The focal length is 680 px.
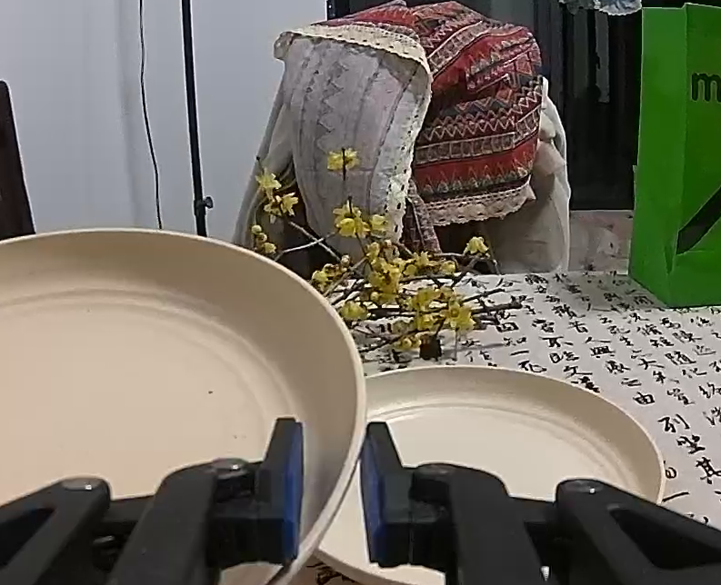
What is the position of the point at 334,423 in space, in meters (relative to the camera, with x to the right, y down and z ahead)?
(-0.006, 0.031, 0.160)

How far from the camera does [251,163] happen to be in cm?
183.7

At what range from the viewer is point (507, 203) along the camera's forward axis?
111.6cm

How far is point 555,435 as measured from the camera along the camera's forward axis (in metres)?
0.38

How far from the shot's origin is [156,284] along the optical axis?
22.3 cm

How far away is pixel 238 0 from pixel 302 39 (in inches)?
27.03

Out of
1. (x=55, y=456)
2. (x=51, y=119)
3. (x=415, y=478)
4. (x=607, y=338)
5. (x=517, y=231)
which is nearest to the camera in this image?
(x=415, y=478)

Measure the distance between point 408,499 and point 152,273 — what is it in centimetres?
15.1

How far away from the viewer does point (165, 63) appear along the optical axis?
5.547ft

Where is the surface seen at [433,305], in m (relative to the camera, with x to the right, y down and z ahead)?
(0.055, 0.010, 0.509)

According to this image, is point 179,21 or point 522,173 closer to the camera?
point 522,173

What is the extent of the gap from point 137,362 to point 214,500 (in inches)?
4.68

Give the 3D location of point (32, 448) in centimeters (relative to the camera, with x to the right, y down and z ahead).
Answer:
(-9.4, 4.5, 17.4)

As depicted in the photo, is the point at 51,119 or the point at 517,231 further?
the point at 51,119

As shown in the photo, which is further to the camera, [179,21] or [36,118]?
[179,21]

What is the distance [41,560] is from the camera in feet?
0.21

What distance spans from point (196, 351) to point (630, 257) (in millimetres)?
573

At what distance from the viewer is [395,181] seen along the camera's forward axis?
0.96 m

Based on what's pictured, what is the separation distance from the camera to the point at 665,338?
520mm

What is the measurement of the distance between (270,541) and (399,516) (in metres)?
0.02

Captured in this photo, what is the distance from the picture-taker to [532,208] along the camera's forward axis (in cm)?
120.1

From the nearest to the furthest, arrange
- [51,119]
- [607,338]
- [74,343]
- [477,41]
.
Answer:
[74,343], [607,338], [477,41], [51,119]

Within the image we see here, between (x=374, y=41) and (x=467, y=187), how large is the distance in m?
0.29
